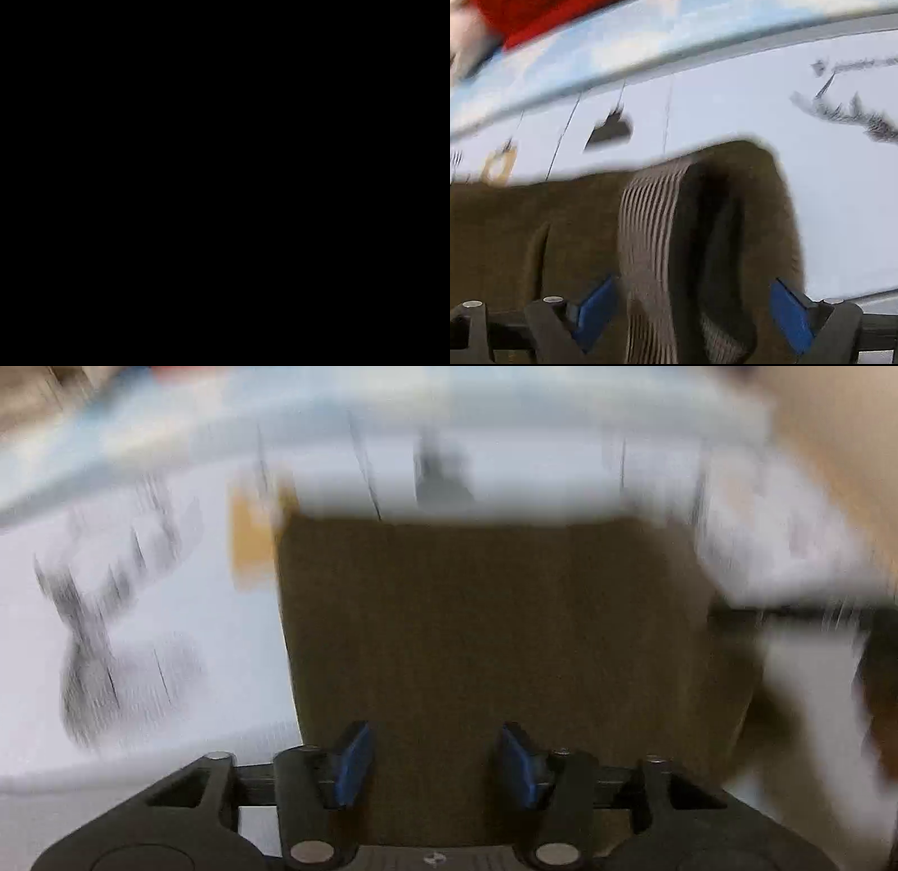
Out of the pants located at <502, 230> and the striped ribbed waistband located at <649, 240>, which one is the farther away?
the pants

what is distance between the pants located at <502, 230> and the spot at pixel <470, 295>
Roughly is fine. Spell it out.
six centimetres

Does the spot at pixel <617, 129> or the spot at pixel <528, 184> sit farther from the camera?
the spot at pixel <617, 129>

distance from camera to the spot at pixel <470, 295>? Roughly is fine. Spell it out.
twenty-four centimetres

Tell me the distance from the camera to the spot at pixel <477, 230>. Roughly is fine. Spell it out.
twenty-seven centimetres

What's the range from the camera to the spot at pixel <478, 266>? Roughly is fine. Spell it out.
twenty-five centimetres

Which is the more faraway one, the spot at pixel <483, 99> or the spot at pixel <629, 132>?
the spot at pixel <483, 99>

